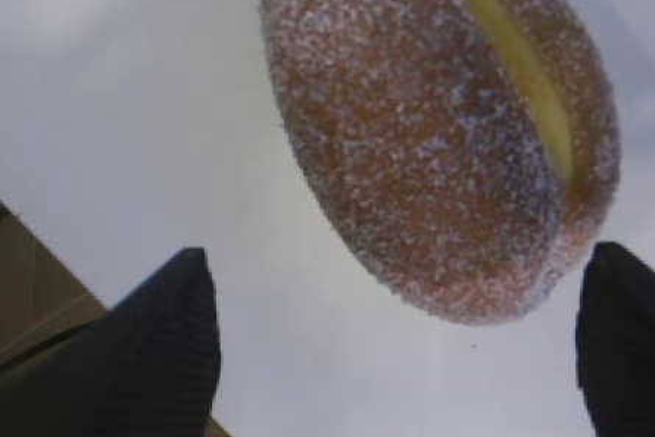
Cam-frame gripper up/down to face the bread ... Up
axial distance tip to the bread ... 1.6 cm
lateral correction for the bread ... 0.8 cm to the right
